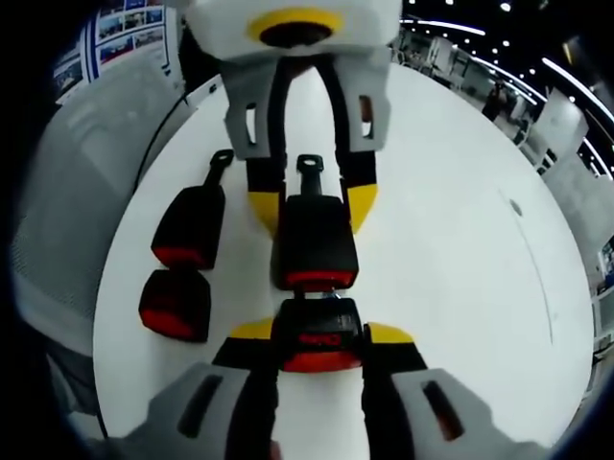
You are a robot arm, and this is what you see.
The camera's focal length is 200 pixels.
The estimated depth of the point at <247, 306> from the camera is 5 inches.
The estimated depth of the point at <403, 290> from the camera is 6 inches.
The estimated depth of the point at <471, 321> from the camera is 5 inches.
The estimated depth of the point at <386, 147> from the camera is 10 inches.
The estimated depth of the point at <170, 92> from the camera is 10 inches.
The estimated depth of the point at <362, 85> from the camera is 3 inches.
